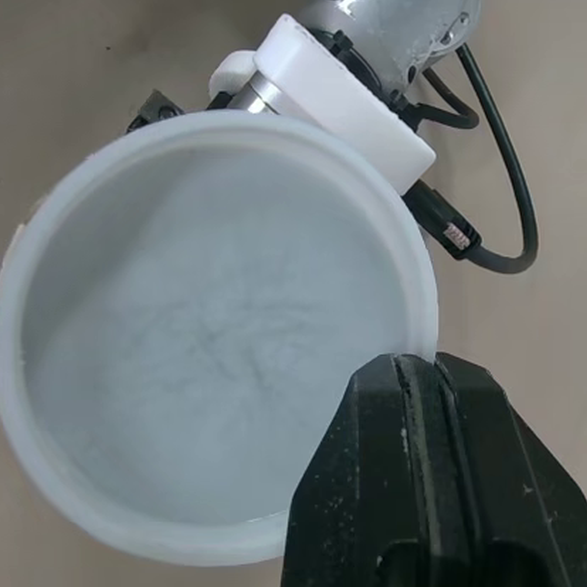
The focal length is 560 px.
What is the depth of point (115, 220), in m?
0.094
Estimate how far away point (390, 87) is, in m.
0.208
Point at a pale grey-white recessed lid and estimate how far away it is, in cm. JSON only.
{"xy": [197, 292], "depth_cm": 10.9}
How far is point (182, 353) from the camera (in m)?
0.111
